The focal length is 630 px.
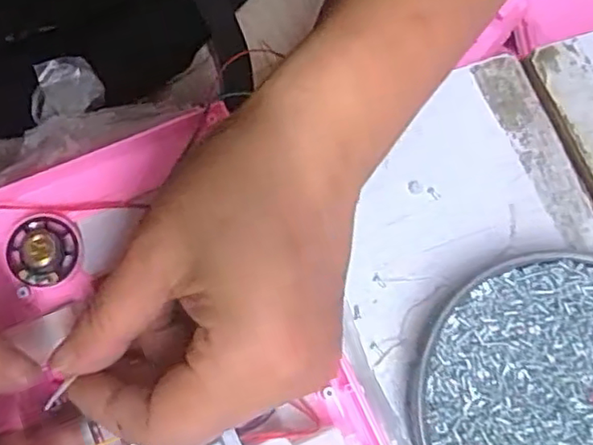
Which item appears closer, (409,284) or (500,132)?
(409,284)

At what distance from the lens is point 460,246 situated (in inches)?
12.44

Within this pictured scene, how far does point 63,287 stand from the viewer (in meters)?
0.248

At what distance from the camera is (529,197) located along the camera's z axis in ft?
1.090

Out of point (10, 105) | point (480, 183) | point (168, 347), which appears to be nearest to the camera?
point (168, 347)

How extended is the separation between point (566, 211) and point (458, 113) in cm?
7.1

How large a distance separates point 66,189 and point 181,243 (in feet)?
0.299

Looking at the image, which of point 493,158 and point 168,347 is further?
point 493,158

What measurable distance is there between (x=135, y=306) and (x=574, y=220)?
23.2 centimetres

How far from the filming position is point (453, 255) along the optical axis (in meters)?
0.314

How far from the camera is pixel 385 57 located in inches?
8.54

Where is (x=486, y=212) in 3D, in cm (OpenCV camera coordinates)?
(9.0, -0.5, 32.3)

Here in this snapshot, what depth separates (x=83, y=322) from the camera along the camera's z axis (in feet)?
0.648

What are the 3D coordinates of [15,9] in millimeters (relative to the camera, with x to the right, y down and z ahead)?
(-193, -147, 407)

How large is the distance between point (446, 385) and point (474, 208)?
8.8 centimetres

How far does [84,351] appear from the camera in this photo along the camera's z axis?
0.198 meters

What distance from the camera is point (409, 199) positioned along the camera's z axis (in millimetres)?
321

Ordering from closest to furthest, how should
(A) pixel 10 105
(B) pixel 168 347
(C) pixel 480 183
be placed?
(B) pixel 168 347 → (C) pixel 480 183 → (A) pixel 10 105

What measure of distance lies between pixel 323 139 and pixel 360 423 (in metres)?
0.116

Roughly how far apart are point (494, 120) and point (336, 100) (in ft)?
0.529

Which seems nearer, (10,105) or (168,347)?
(168,347)

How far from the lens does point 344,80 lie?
0.209m

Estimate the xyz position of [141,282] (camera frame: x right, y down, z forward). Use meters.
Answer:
(-0.048, 0.018, 0.190)
